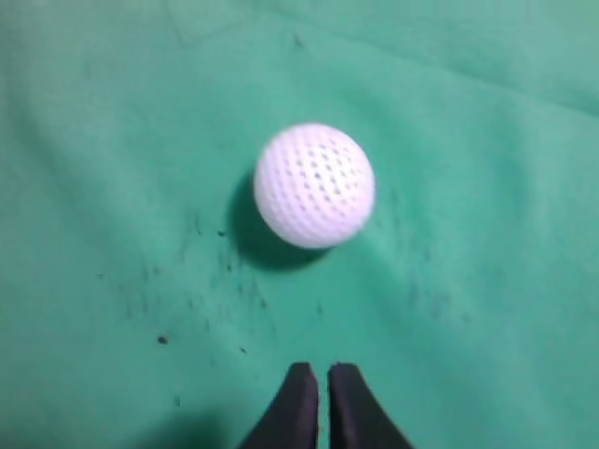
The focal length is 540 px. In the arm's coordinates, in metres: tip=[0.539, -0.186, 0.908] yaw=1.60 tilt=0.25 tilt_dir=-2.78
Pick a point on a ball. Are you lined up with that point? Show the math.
Ball: at (315, 181)
Spot straight below the gripper: (334, 263)
Gap right in the image ~ -0.005 m
Gap up in the image ~ 0.034 m
Image right, in the arm's axes = (cos(yaw), sin(yaw)) = (cos(1.60), sin(1.60)) = (-0.029, 1.000)
Image up, in the arm's axes = (-sin(yaw), cos(yaw)) = (-1.000, -0.029)
Move = gap right * image right + gap up * image up = -0.005 * (-0.029, 1.000) + 0.034 * (-1.000, -0.029) = (-0.034, -0.006) m
Goal = tip + move = (0.539, -0.186) + (-0.034, -0.006) = (0.505, -0.192) m
Length of the move = sqrt((-0.034)**2 + (-0.006)**2) = 0.035 m
Lined up (within 0.02 m)? 0.035 >= 0.02, so no
